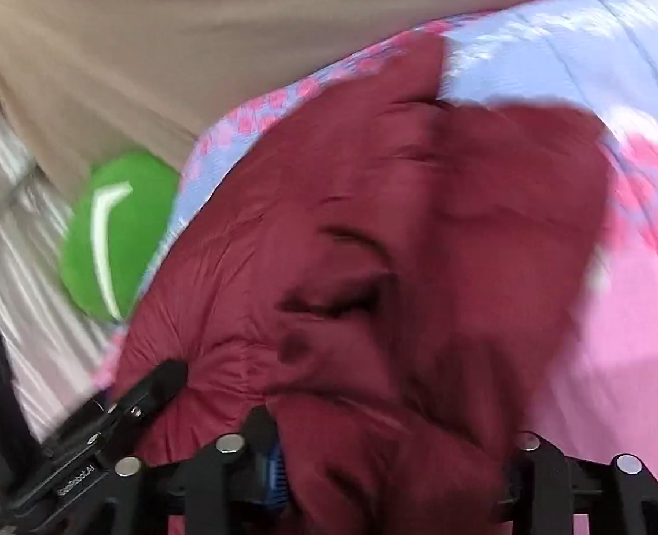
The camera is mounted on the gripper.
Query: At what distance from the camera does the beige curtain at [206, 2] appear? I need it in cm.
Result: 38.4 cm
Query: How far is the spot at pixel [172, 105] from where the picture was taken? I need it in cm.
Result: 56.2 cm
Query: What's the z-distance of the green cushion at [113, 233] from the camera? I need it in cm.
Result: 64.5 cm
Query: Looking at this photo, is the spot at pixel [173, 477] farther from the camera than the spot at pixel [209, 59]?
Result: No
Query: What is the distance between the spot at pixel [195, 6] and the green cushion at [113, 233], measured point to point? I need it in cm.
Result: 46.2 cm
